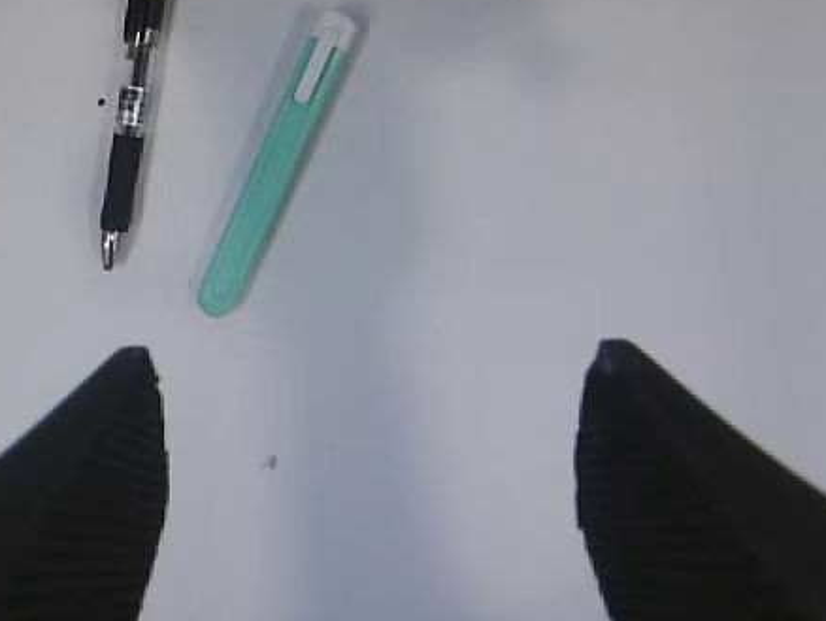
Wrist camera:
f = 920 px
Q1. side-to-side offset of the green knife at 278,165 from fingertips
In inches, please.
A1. My estimate is 1.1 in left.

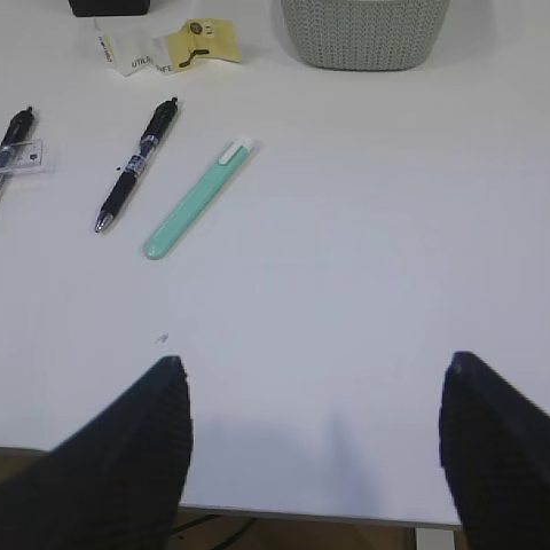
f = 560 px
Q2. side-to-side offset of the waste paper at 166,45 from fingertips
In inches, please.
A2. My estimate is 4.7 in left.

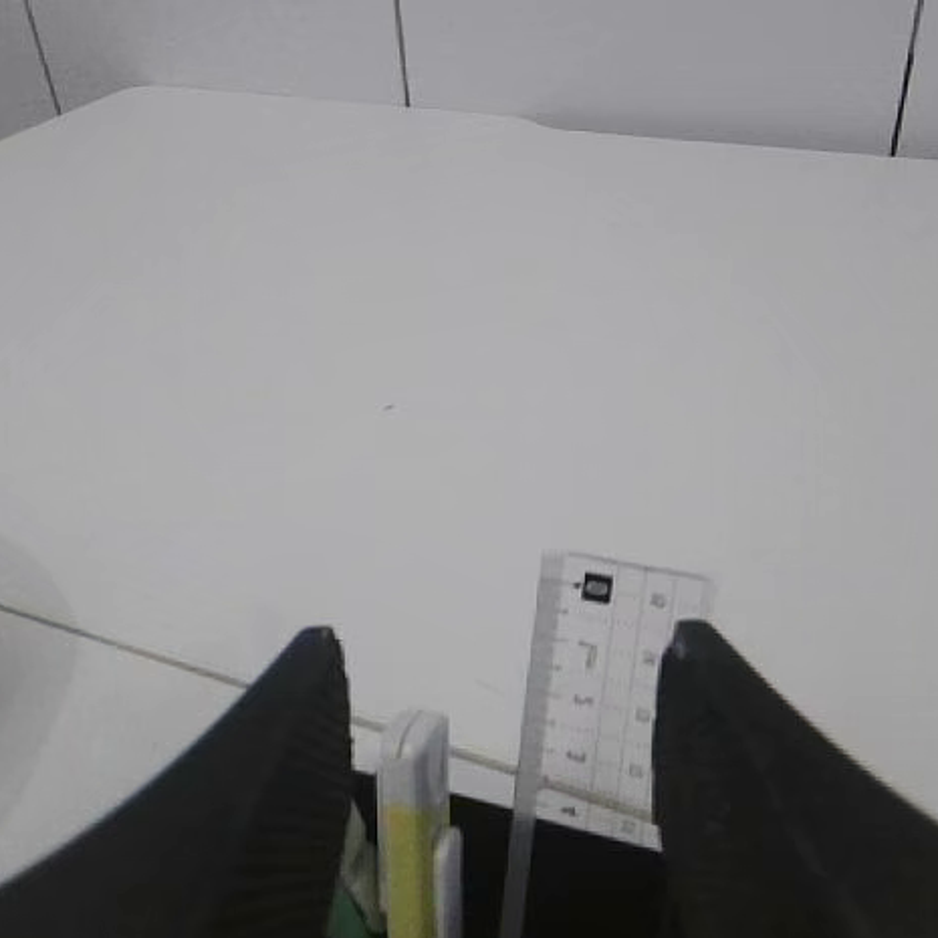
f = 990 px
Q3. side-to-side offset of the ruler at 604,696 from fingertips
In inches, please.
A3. My estimate is 0.7 in right.

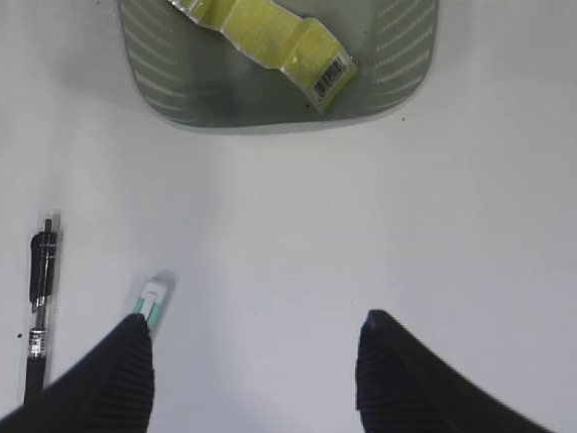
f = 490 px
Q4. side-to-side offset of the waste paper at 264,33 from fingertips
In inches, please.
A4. My estimate is 0.5 in right.

